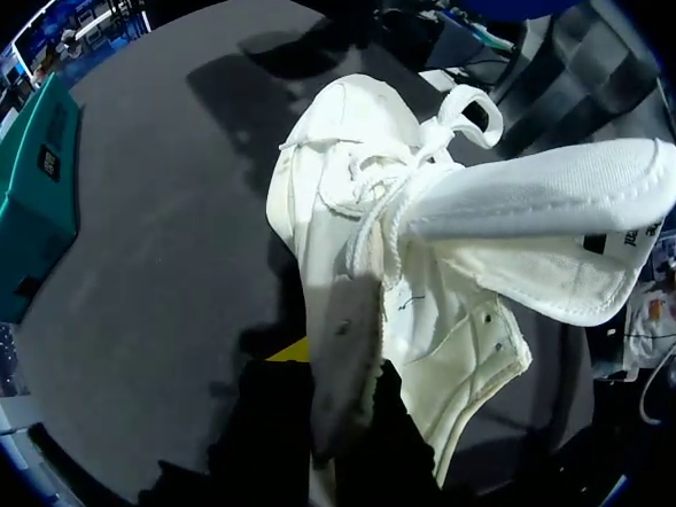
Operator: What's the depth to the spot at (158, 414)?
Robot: 0.163 m.
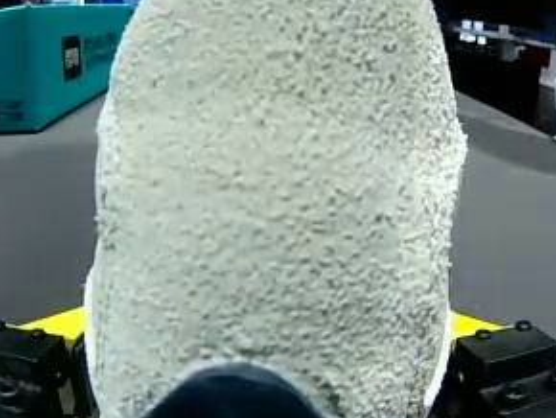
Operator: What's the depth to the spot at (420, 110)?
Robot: 0.067 m.
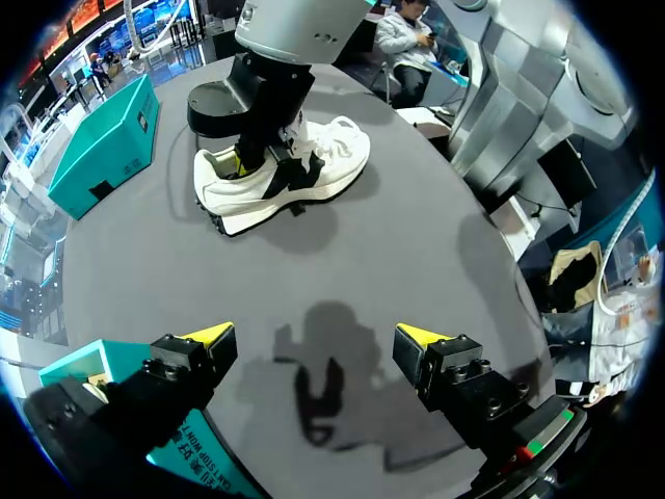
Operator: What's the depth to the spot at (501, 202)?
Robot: 0.679 m.
